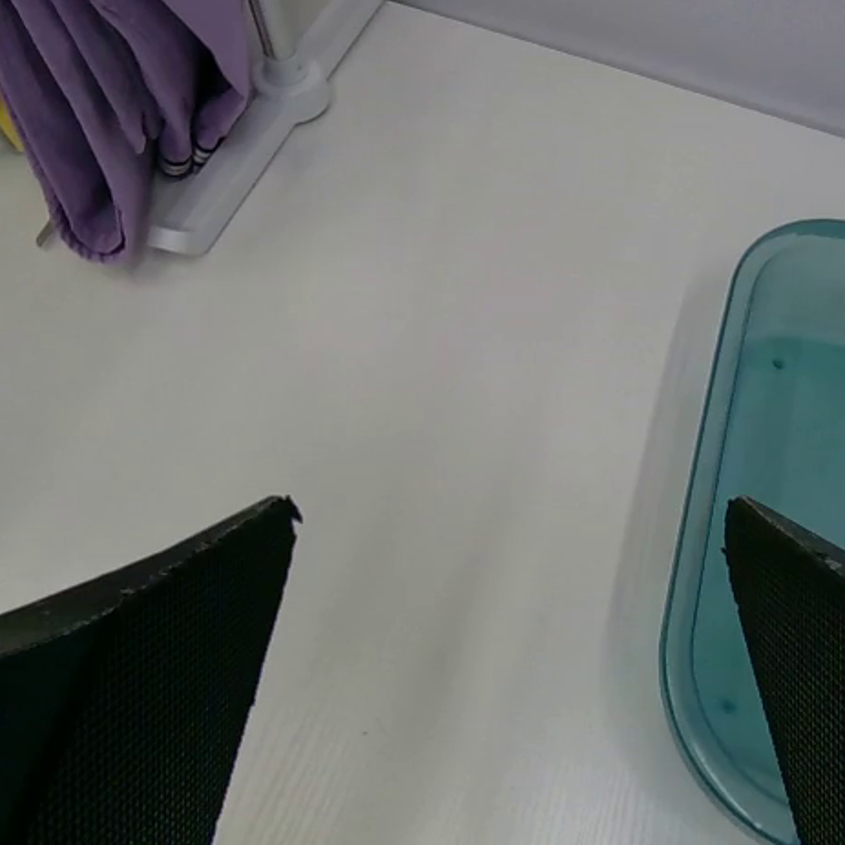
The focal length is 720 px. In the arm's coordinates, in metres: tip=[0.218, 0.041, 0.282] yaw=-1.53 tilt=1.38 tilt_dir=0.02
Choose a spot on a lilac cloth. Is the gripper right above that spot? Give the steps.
Lilac cloth: at (97, 79)
Where the gripper would land: (467, 693)
Offset right in the picture ~ -0.227 m
Offset up in the picture ~ 0.307 m
Picture right, in the arm's axes = (cos(yaw), sin(yaw)) = (cos(-1.53), sin(-1.53)) = (0.041, -0.999)
Picture up, in the arm's axes = (-sin(yaw), cos(yaw)) = (0.999, 0.041)
Move = offset right * picture right + offset up * picture up = -0.227 * (0.041, -0.999) + 0.307 * (0.999, 0.041) = (0.297, 0.239) m
Target = tip + move = (0.218, 0.041) + (0.297, 0.239) = (0.515, 0.280) m
Length of the move = sqrt(0.297**2 + 0.239**2) = 0.381 m
Lined up (within 0.02 m)? 0.381 >= 0.02, so no
